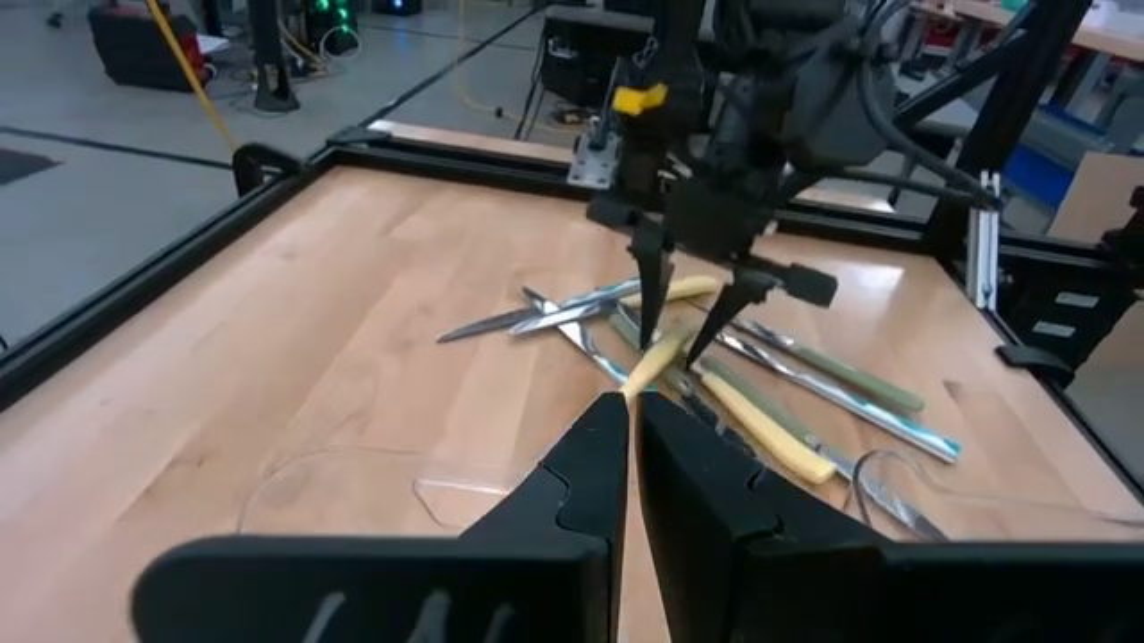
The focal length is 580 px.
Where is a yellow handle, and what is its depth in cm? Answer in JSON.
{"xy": [812, 467], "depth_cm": 37.2}
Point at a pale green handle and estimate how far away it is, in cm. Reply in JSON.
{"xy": [880, 390], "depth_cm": 44.8}
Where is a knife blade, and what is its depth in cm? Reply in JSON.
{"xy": [506, 320], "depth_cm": 47.8}
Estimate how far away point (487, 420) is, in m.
0.383
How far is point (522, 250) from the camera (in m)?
0.584
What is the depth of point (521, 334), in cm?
46.8
